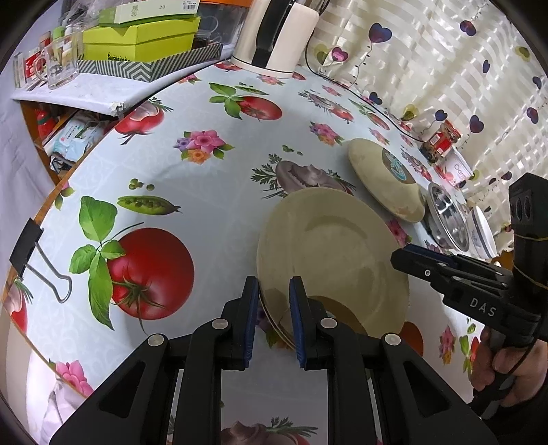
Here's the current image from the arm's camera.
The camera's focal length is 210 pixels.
- range offset the spot at [192, 130] behind the spot at [272, 225]: 60 millimetres
- camera range to the steel bowl: 280 millimetres
